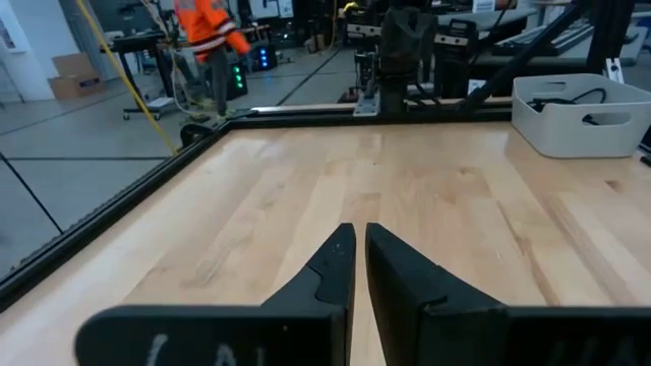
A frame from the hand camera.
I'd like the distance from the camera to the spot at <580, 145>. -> Looks like 46.0 centimeters.
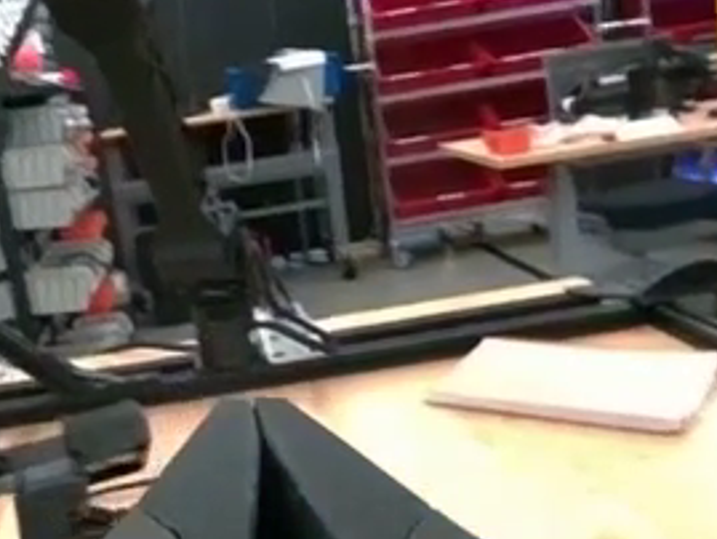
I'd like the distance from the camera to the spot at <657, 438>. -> Looks like 58.4 centimeters.
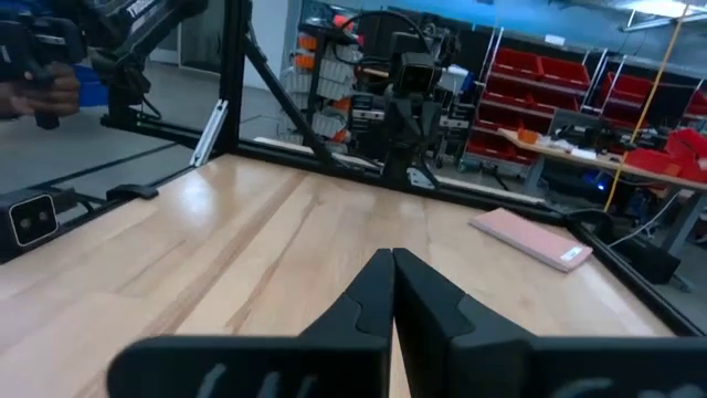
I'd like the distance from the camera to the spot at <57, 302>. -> Looks like 29.4 centimeters.
